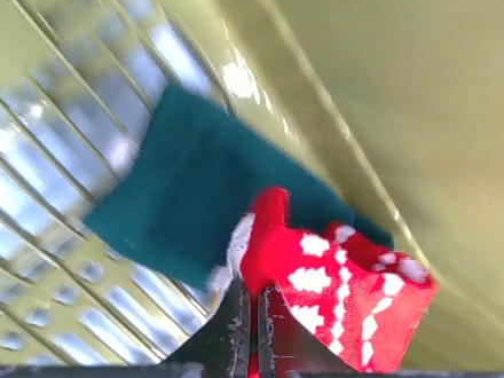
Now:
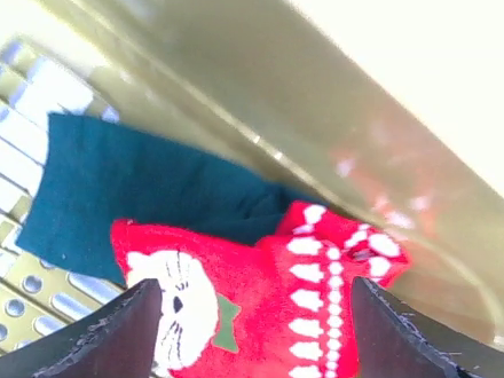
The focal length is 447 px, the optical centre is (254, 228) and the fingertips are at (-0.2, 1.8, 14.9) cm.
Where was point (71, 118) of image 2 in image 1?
[189, 97]
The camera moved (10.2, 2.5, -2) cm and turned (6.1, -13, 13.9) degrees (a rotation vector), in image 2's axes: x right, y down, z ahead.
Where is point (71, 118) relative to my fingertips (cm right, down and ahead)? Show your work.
Same point in image 1: (189, 97)
Lens distortion: small
With the camera's turn undone = (189, 97) rotated by (-6.1, 13, -13.9) degrees = (268, 155)
Disparity in x = 268 - 71 = 197 px
Pixels from centre = 268 - 254 = 14 px
Depth = (focal length × move right - pixels from centre × move ahead) / disparity = (447 × 10.2 - 14 × (-2)) / 197 = (4559.4 - (-28)) / 197 = 4587.4 / 197 = 23.3 cm
Right of the camera = (x - centre x) × depth / focal length = (71 - 254) × 23.3 / 447 = -9.5 cm
Down from the camera = (y - centre y) × depth / focal length = (118 - 228) × 23.3 / 447 = -5.7 cm
From the fingertips = (right, down, depth) - fingertips = (-9.5, -5.7, 23.3) - (-0.2, 1.8, 14.9) = (-9.3, -7.5, 8.4) cm
Would closing now pinch that exact spot? no
